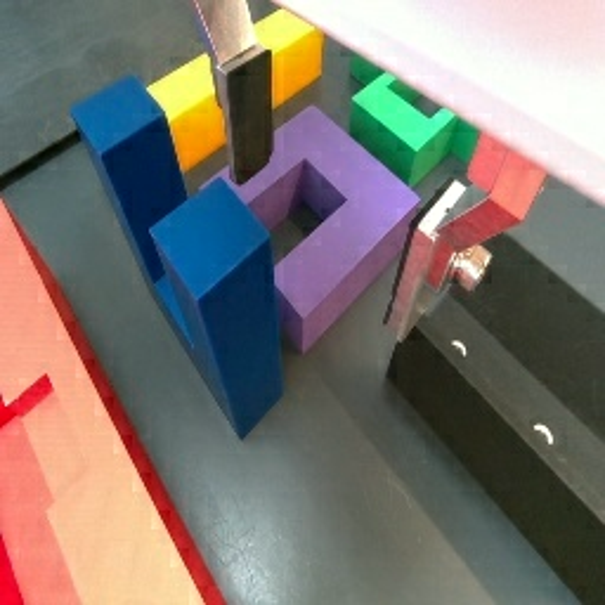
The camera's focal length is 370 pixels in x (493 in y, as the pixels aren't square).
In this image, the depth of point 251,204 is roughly 232 mm.
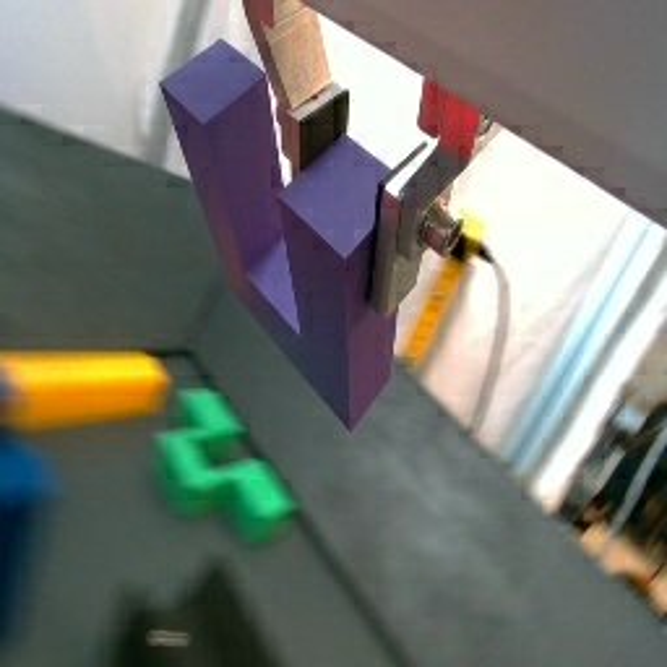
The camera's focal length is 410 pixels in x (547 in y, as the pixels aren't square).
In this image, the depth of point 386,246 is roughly 117 mm.
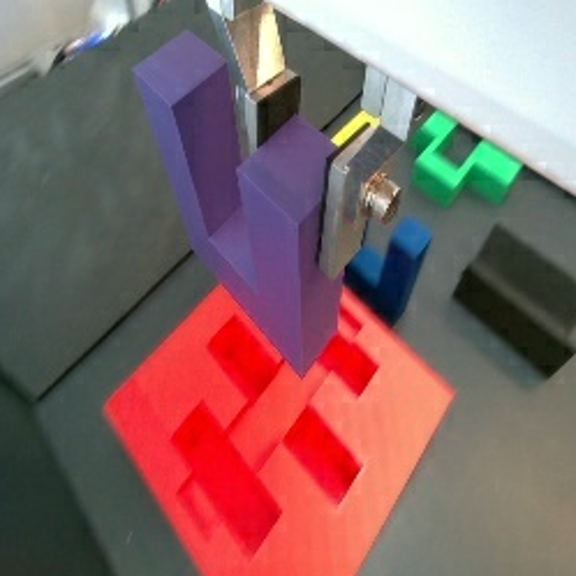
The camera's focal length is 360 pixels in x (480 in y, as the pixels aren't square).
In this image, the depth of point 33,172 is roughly 370 mm.
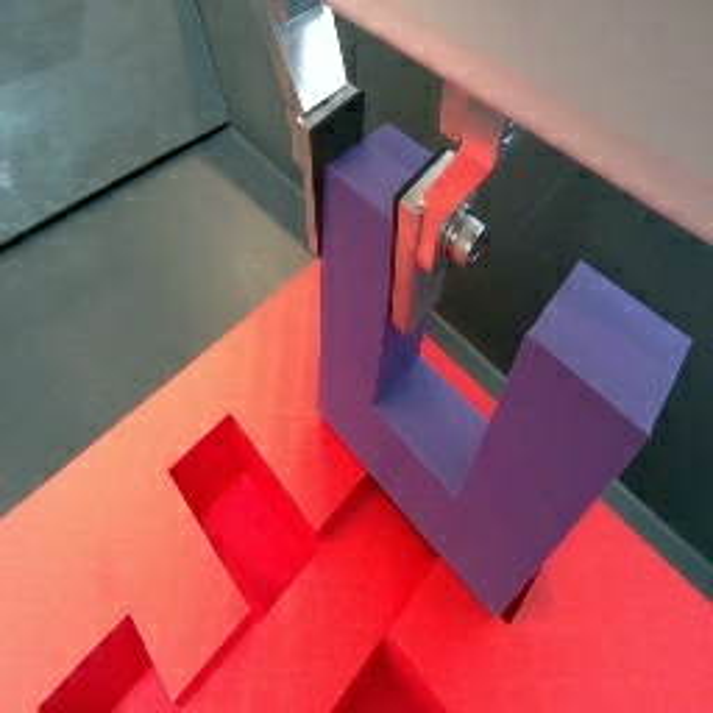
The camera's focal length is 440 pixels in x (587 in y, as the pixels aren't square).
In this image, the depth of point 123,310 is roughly 308 mm.
